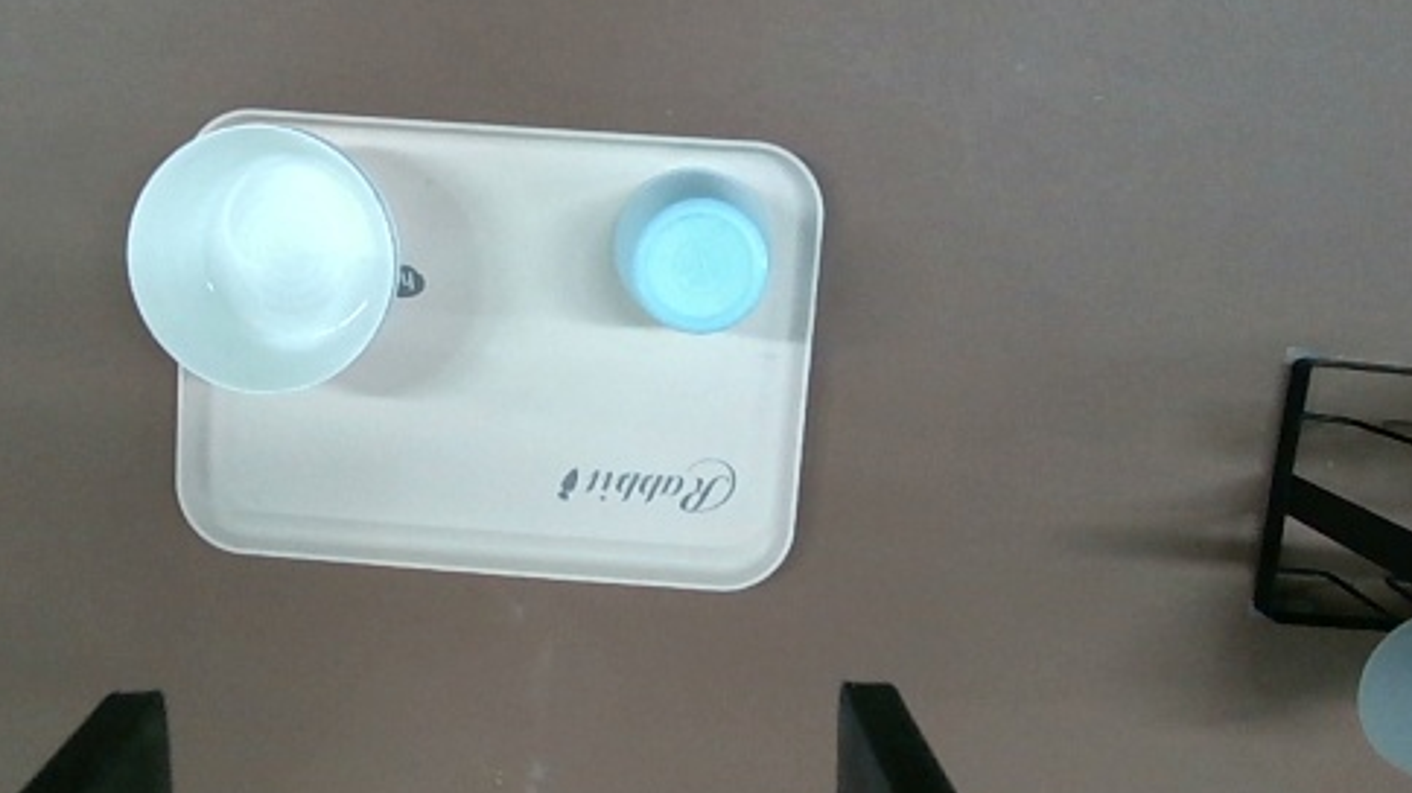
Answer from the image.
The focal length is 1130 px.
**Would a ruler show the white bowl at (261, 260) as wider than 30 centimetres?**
No

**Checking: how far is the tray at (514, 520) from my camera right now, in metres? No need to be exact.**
It's roughly 0.56 metres from the lens.

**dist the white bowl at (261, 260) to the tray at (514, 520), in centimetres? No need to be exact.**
The distance is about 18 centimetres.

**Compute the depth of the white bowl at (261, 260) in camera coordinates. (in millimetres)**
That's 529 millimetres.

